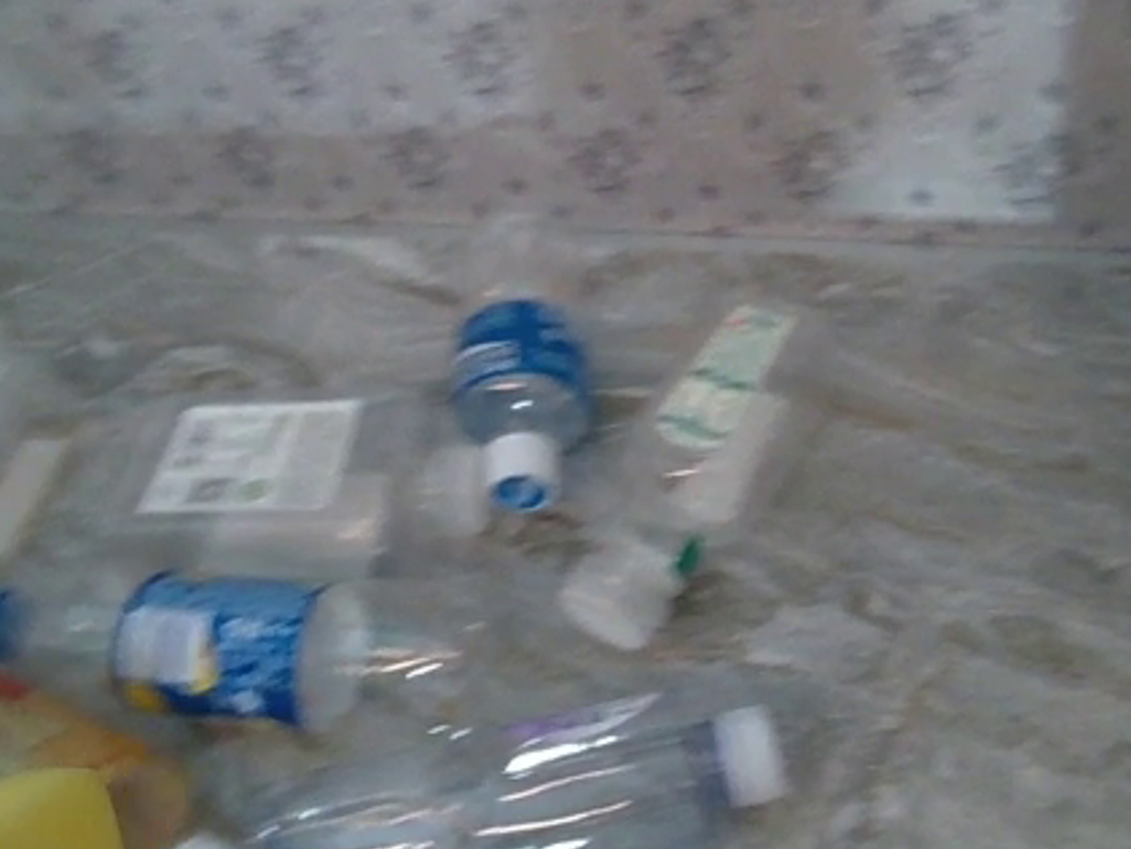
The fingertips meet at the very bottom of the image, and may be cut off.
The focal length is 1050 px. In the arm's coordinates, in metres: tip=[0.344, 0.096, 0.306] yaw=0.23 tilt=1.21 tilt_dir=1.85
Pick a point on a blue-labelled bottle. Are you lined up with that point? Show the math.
Blue-labelled bottle: at (245, 648)
Spot straight below the gripper: below the image
Error right in the image ≈ -0.174 m
Error up in the image ≈ 0.168 m
Image right, in the arm's axes = (cos(yaw), sin(yaw)) = (cos(0.23), sin(0.23)) = (0.974, 0.228)
Image up, in the arm's axes = (-sin(yaw), cos(yaw)) = (-0.228, 0.974)
Move = error right × image right + error up × image up = -0.174 × (0.974, 0.228) + 0.168 × (-0.228, 0.974) = (-0.208, 0.124) m
Target = tip + move = (0.344, 0.096) + (-0.208, 0.124) = (0.136, 0.220) m
Distance to move = √((-0.208)² + 0.124²) = 0.242 m
Lined up (within 0.02 m)? 0.242 ≥ 0.02, so no
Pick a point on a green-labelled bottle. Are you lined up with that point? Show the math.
Green-labelled bottle: at (699, 441)
Spot straight below the gripper: below the image
Error right in the image ≈ -0.001 m
Error up in the image ≈ 0.243 m
Image right, in the arm's axes = (cos(yaw), sin(yaw)) = (cos(0.23), sin(0.23)) = (0.974, 0.228)
Image up, in the arm's axes = (-sin(yaw), cos(yaw)) = (-0.228, 0.974)
Move = error right × image right + error up × image up = -0.001 × (0.974, 0.228) + 0.243 × (-0.228, 0.974) = (-0.056, 0.236) m
Target = tip + move = (0.344, 0.096) + (-0.056, 0.236) = (0.288, 0.332) m
Distance to move = √((-0.056)² + 0.236²) = 0.243 m
Lined up (within 0.02 m)? 0.243 ≥ 0.02, so no
